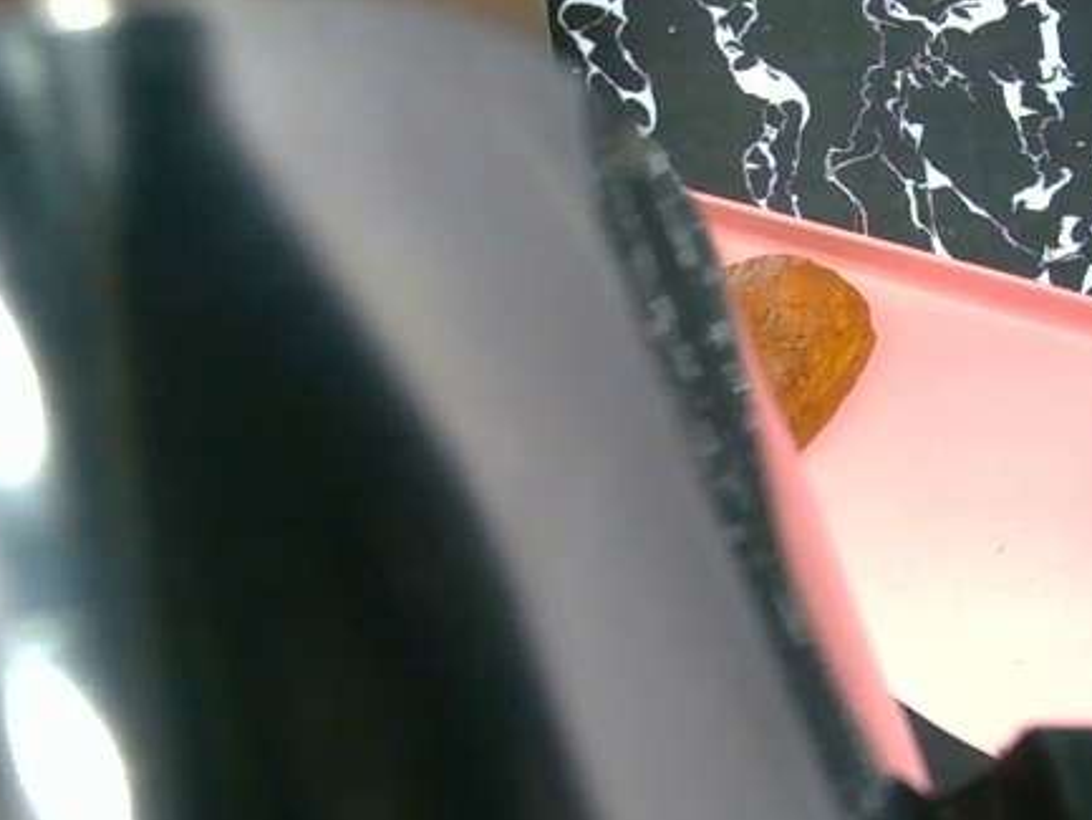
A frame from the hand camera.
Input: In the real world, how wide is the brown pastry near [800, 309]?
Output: ~3.8 cm.
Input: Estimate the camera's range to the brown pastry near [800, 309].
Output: ~33.5 cm.
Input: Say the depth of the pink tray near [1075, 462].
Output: ~33.7 cm.
